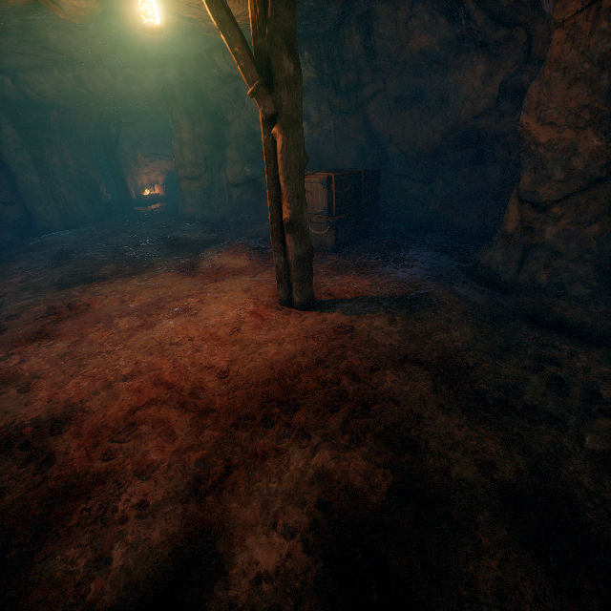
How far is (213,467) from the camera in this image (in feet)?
7.81

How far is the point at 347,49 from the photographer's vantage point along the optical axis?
8352mm

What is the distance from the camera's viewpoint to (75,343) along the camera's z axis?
4109mm

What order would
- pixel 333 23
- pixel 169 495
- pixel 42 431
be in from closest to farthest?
pixel 169 495, pixel 42 431, pixel 333 23

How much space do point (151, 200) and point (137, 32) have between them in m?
13.4

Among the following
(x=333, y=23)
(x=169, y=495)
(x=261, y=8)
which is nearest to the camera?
(x=169, y=495)

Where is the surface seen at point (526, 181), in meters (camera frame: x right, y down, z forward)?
(3.51, -1.96, 4.86)

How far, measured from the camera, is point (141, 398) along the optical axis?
3113 mm

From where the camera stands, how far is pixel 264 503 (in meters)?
2.07

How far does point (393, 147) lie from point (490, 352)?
8.14 metres

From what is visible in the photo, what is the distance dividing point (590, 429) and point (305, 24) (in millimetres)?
9983

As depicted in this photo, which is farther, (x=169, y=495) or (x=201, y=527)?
(x=169, y=495)

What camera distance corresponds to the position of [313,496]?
2066 mm

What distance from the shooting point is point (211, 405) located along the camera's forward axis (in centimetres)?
299

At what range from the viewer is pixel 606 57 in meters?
3.88

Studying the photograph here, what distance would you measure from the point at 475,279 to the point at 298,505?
16.2 ft

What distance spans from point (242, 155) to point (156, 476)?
11449 mm

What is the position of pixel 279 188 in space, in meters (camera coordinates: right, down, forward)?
(-0.35, -1.57, 4.10)

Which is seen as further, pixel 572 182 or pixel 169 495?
pixel 572 182

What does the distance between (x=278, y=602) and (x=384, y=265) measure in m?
5.52

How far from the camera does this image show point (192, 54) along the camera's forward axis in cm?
930

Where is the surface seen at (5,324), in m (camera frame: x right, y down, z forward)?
(-4.52, 0.28, 4.60)

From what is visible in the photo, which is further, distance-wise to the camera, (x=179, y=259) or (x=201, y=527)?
(x=179, y=259)
